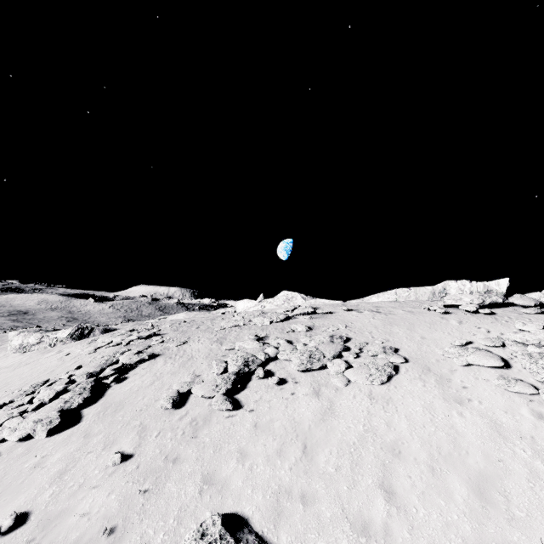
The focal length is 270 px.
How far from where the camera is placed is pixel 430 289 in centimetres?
2466

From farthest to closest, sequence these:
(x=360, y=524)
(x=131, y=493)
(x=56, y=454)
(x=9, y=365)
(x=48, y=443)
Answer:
(x=9, y=365) → (x=48, y=443) → (x=56, y=454) → (x=131, y=493) → (x=360, y=524)

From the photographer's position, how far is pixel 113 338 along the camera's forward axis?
2316cm

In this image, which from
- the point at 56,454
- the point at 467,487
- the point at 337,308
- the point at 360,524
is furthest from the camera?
the point at 337,308

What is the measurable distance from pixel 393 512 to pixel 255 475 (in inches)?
141

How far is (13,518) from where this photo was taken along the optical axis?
23.4ft

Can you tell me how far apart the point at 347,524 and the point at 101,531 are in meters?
5.98

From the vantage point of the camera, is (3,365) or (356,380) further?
(3,365)

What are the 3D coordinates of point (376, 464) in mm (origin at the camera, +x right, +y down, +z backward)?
(2892, 5347, -7555)

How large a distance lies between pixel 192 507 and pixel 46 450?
6.52 m

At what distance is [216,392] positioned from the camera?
37.1 ft

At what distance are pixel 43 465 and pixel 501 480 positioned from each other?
13.5 meters

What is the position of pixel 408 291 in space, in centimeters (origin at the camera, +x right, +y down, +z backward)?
(1265, 177, -2522)

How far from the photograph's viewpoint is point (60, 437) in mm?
10227

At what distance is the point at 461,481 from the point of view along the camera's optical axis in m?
6.81

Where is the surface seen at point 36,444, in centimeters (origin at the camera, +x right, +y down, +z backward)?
(-867, 638, -1003)

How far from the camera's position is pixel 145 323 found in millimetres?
34188

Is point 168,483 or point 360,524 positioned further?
point 168,483

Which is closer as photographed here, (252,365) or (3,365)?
(252,365)

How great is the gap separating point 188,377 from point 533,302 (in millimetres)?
19356

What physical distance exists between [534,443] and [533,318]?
893 cm

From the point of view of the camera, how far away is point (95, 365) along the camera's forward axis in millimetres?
15820

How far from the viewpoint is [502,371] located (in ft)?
34.0
